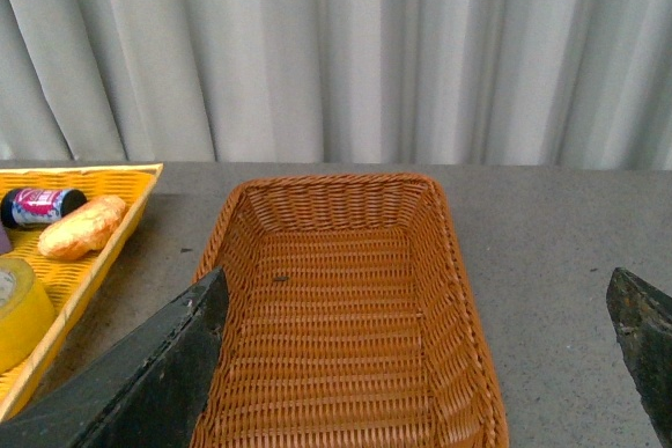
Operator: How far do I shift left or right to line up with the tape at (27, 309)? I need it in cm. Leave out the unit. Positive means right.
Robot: -31
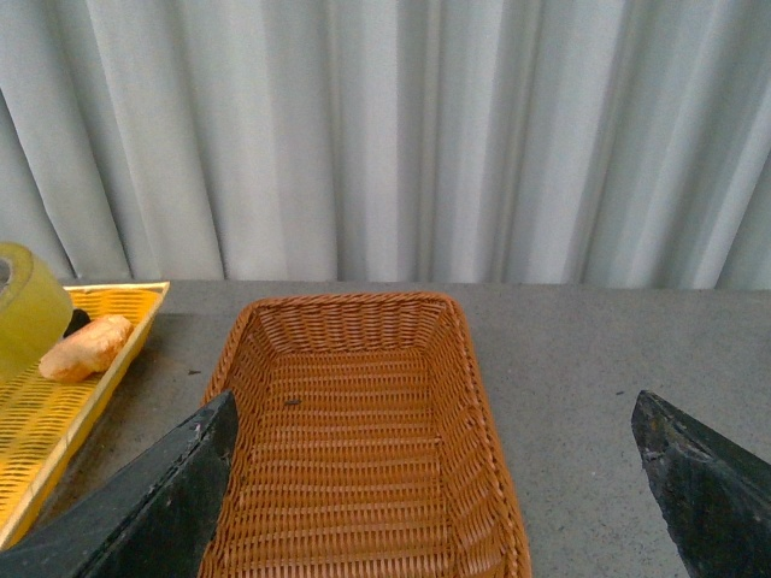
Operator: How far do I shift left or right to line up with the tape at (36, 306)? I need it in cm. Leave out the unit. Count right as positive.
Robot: -27
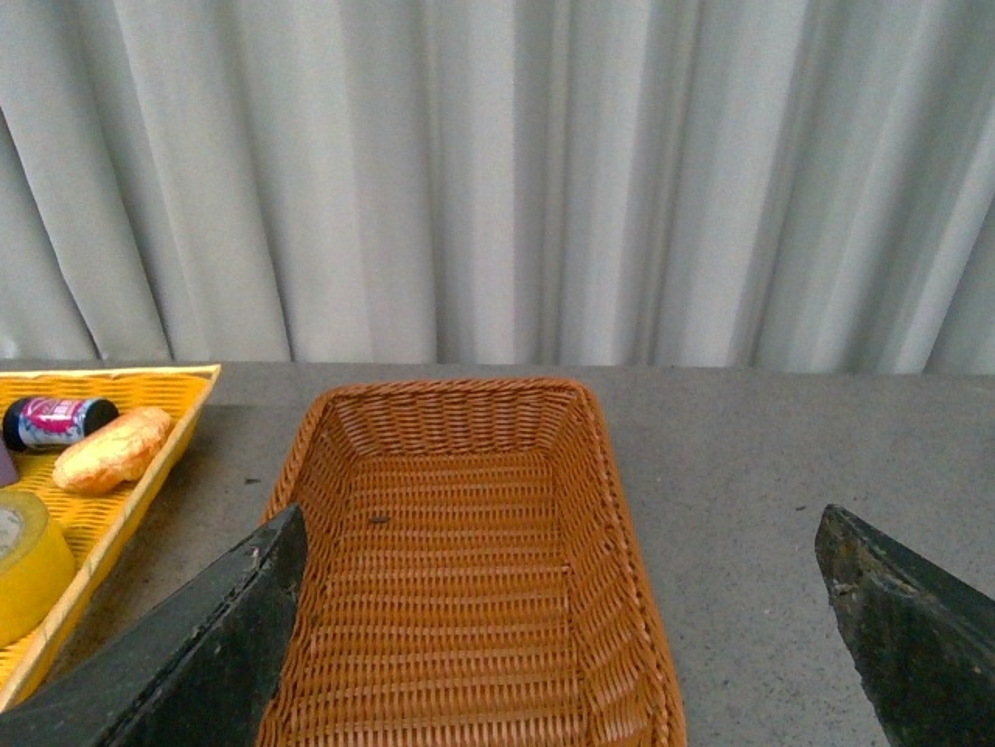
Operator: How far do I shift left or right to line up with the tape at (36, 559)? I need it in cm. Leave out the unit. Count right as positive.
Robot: -31
